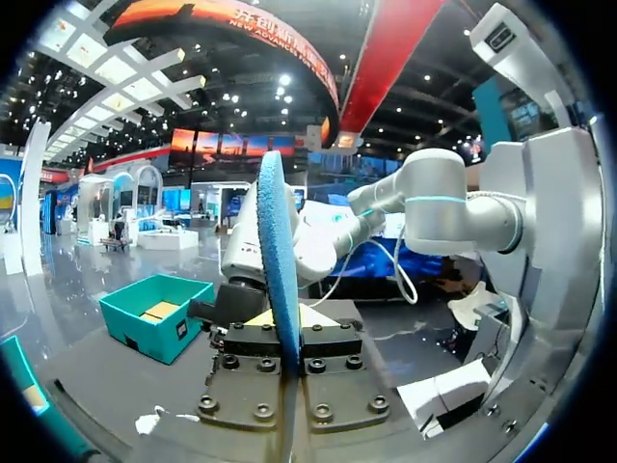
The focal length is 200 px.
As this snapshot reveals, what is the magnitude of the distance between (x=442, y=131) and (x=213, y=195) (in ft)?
25.98

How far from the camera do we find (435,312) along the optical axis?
213.2 cm

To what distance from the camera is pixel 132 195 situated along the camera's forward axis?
384.3 centimetres

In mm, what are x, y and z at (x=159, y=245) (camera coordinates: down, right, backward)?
(348, -3382, -4000)

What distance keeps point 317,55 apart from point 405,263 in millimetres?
4338

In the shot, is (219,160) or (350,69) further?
(219,160)

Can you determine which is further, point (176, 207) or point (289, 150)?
point (289, 150)

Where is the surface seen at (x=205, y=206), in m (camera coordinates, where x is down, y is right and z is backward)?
(-0.797, -3.193, -6.246)

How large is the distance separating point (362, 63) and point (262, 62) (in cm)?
224.1

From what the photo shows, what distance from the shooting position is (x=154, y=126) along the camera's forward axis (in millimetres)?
5113

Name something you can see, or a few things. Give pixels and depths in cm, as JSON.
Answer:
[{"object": "insole", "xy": [279, 280], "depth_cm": 7.1}]

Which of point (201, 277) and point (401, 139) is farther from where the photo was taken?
point (401, 139)

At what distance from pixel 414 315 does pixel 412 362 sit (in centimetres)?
96.4

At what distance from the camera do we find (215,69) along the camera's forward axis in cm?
347.1

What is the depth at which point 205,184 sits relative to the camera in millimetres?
6161

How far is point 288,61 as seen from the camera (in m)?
3.33

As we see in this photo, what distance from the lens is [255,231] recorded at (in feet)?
0.98

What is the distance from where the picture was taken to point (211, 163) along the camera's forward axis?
6001 millimetres
